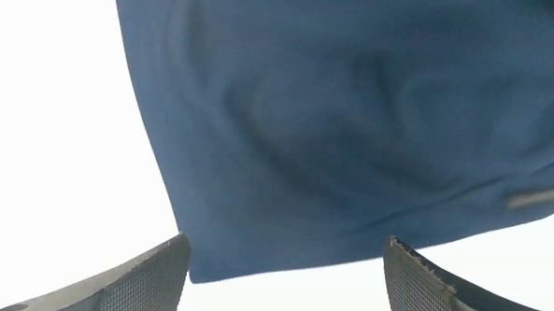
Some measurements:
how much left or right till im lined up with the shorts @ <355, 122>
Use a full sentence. The horizontal offset in the image from the tool tip to the shorts @ <355, 122> is 3.3 centimetres right.
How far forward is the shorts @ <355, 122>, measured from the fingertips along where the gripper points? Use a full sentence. The approach-axis offset between the TCP and the shorts @ <355, 122> is 6.4 centimetres.
